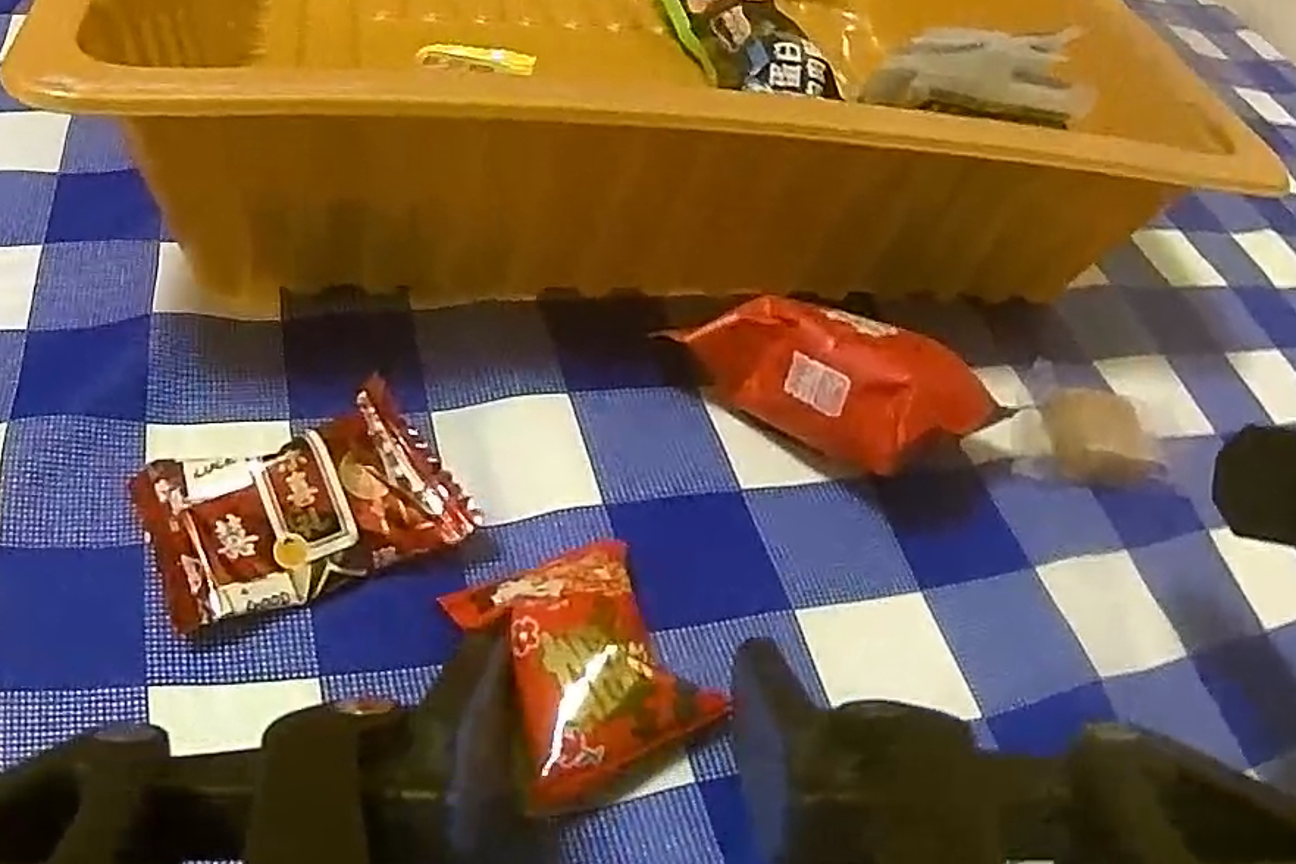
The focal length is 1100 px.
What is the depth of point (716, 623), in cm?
18.5
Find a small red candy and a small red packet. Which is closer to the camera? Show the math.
Small red candy: pixel (854, 388), depth ≈ 19.9 cm
Small red packet: pixel (356, 494), depth ≈ 17.5 cm
Compare the depths: 17.5 < 19.9
Closer to the camera: small red packet
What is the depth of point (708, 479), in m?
0.208
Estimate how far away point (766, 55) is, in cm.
29.2
